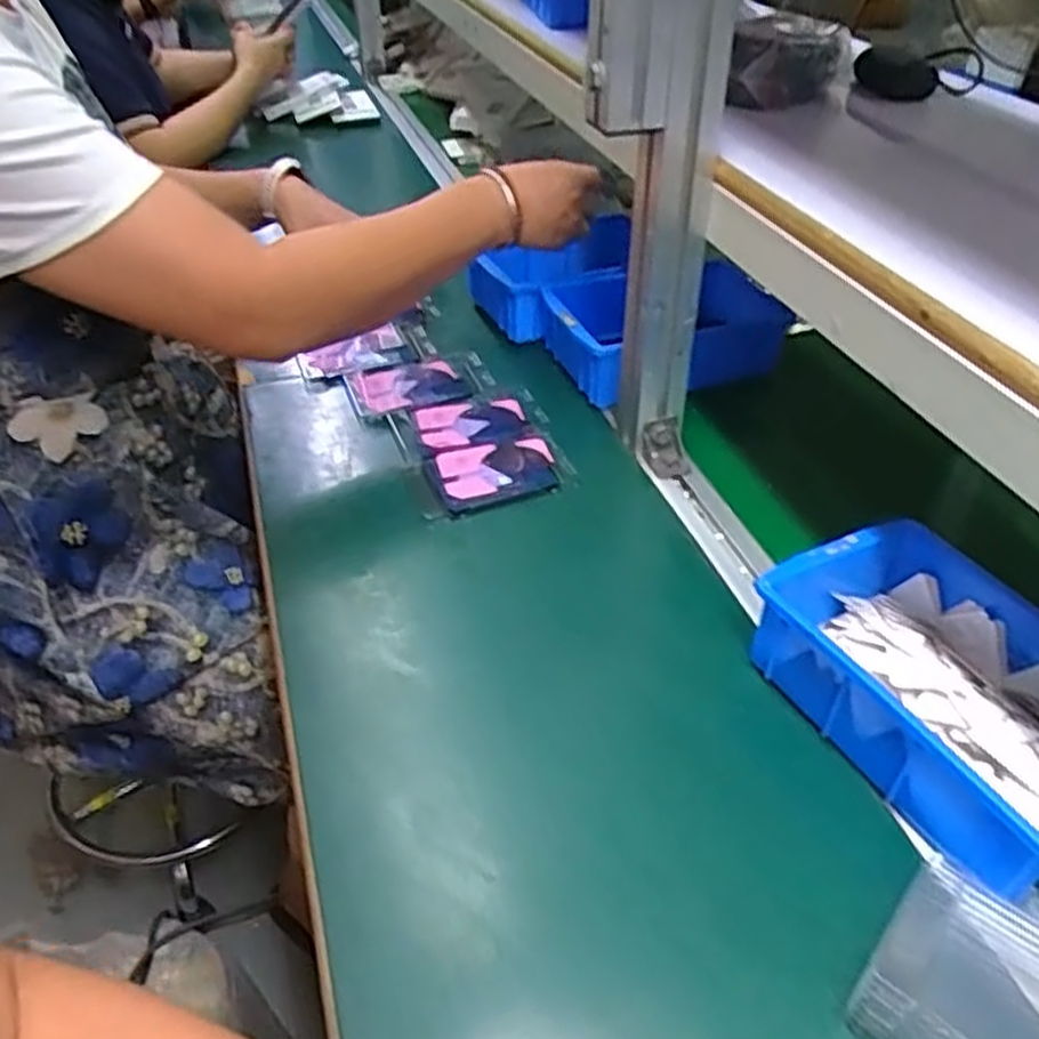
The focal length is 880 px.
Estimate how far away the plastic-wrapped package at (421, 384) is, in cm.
77.7
